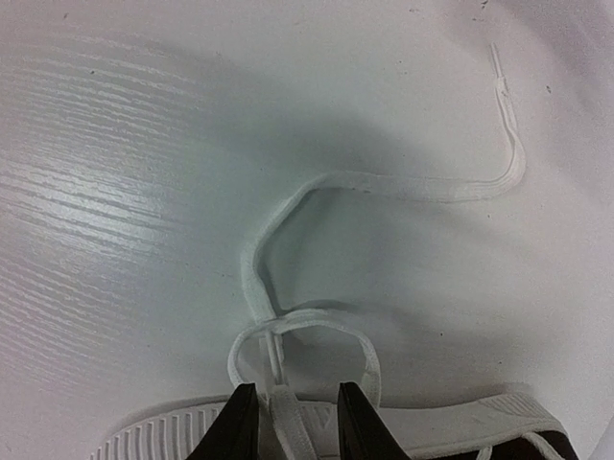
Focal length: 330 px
- Let me know whether the surface at <199, 229> is farther from the camera than 1.7 inches. Format: JSON
- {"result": true}
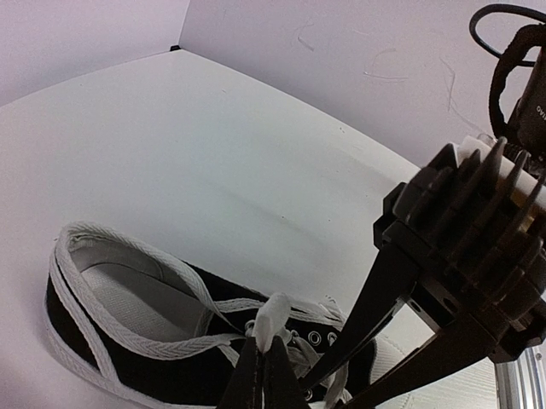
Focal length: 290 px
- Let me know whether the surface at <116, 72> is farther from the camera than 10 inches. Format: JSON
- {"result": true}
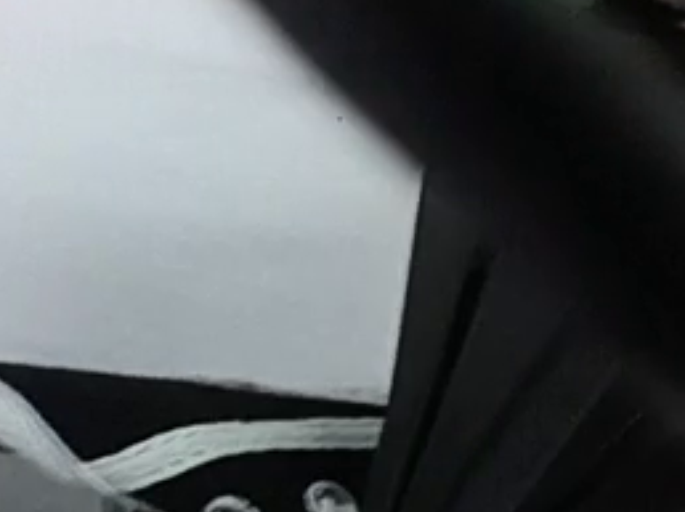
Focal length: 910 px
- Let me know whether the surface at <25, 314> is farther from the camera than 4 inches. Format: JSON
- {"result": true}
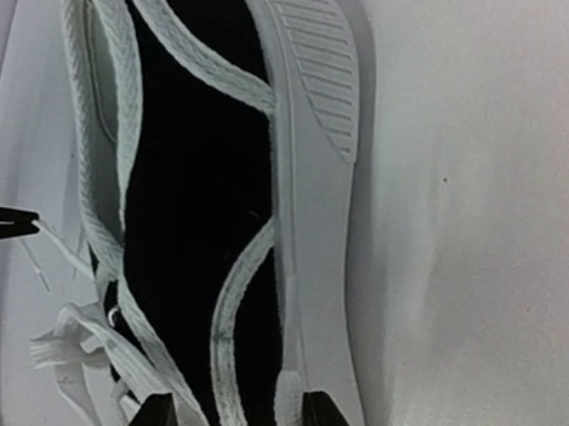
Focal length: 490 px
- Let me know whether the surface at <136, 90> is farther from the camera than 7.2 inches. Format: JSON
- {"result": false}
